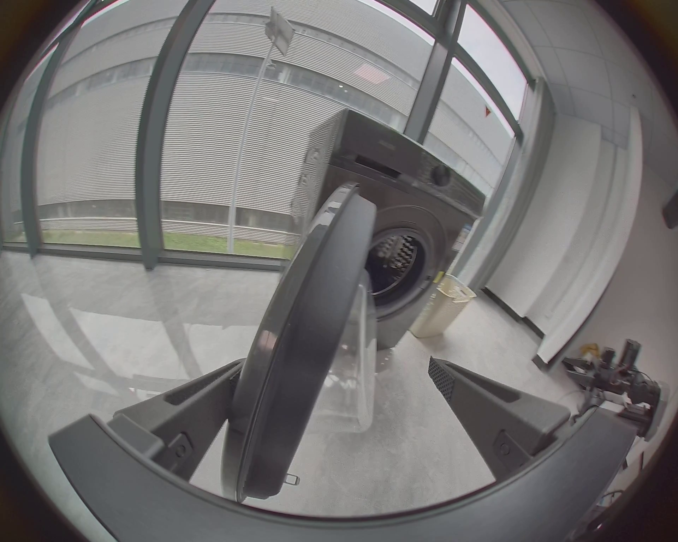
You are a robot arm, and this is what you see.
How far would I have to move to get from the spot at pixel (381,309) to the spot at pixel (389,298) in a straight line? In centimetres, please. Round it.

6

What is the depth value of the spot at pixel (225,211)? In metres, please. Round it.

0.97

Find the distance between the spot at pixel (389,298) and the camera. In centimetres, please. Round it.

69

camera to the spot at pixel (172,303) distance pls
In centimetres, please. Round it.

70

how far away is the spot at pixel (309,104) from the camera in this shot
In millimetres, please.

785

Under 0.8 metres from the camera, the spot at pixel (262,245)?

No.

